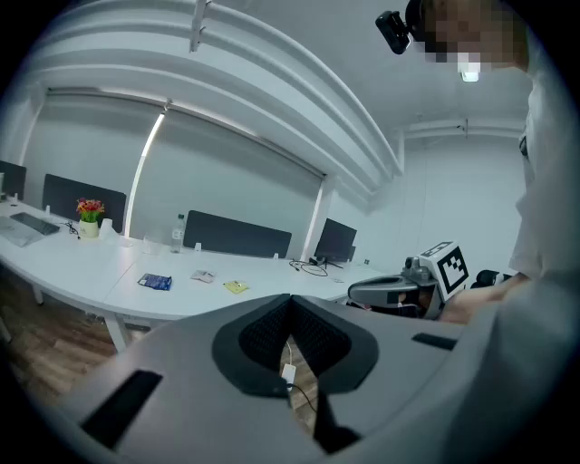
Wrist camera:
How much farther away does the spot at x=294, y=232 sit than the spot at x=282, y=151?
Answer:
0.27 m.
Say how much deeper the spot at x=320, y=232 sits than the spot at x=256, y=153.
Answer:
0.36 m.
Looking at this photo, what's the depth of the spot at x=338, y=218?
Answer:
1.62 m.
